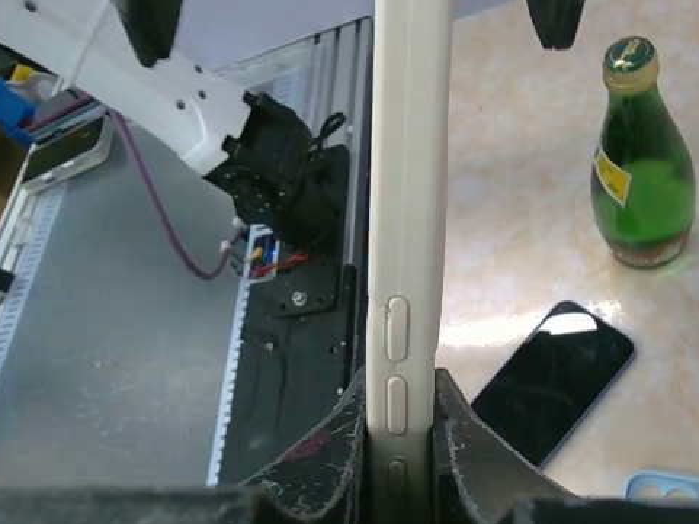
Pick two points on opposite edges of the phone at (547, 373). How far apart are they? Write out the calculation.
True span: about 6.8 cm
Opposite edges: (519, 349), (588, 409)
Apparent span = sqrt((588 - 519)^2 + (409 - 349)^2) = 91 px
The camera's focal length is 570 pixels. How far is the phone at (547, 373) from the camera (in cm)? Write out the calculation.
Depth = focal length * true span / apparent span = 570 * 6.8 / 91 = 42.6 cm
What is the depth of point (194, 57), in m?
0.76
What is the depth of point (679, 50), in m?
0.52
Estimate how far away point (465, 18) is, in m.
0.65
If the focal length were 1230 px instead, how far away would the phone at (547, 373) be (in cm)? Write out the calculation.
Depth = focal length * true span / apparent span = 1230 * 6.8 / 91 = 91.9 cm
